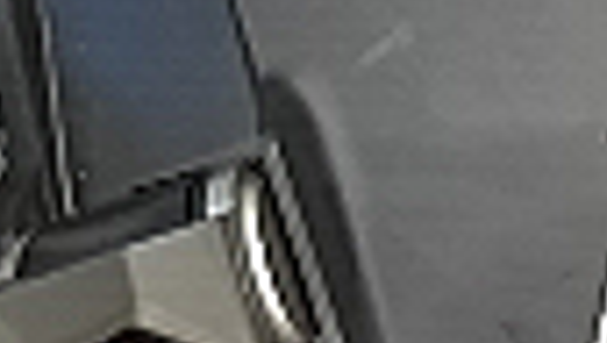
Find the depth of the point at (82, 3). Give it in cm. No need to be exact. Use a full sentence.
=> The depth of the point at (82, 3) is 50 centimeters.
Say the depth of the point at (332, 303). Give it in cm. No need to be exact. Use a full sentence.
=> Relative to the camera, the point at (332, 303) sits at a depth of 40 centimeters.
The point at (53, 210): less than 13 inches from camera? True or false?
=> false
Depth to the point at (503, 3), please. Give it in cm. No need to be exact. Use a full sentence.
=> The estimated depth of the point at (503, 3) from the camera is 40 centimeters.
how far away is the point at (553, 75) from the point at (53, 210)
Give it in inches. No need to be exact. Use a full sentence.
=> The point at (553, 75) lies at a distance from the point at (53, 210) of about 15 inches.
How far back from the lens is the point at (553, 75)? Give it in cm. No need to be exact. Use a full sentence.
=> The point at (553, 75) lies at roughly 39 centimeters from the camera.
